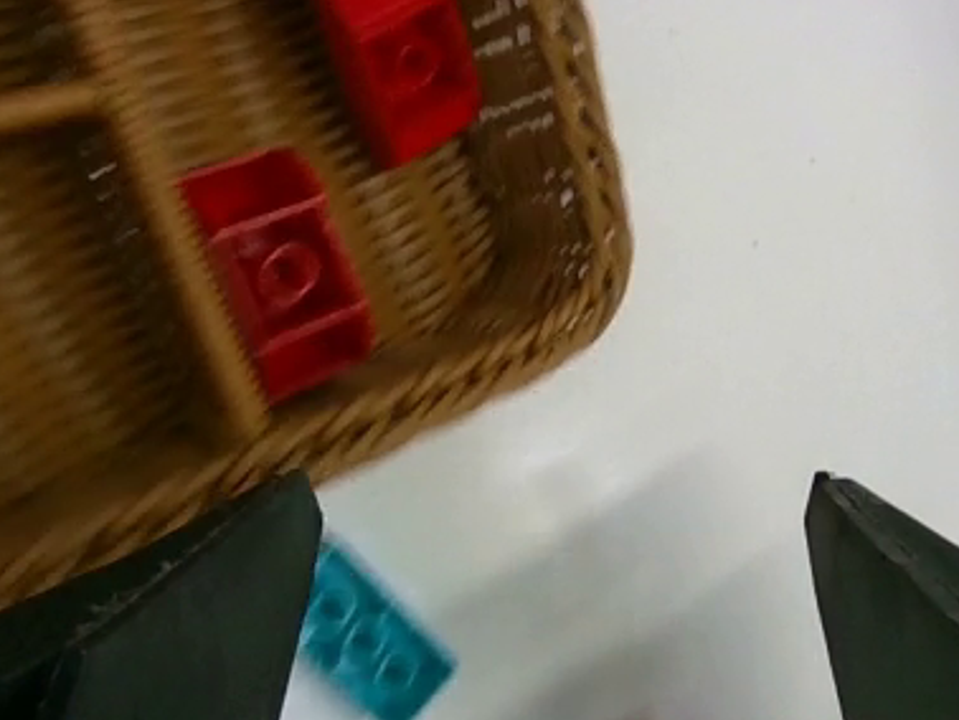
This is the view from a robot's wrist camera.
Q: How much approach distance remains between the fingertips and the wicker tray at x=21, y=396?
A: Around 3.2 inches
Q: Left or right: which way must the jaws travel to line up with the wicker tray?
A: Left
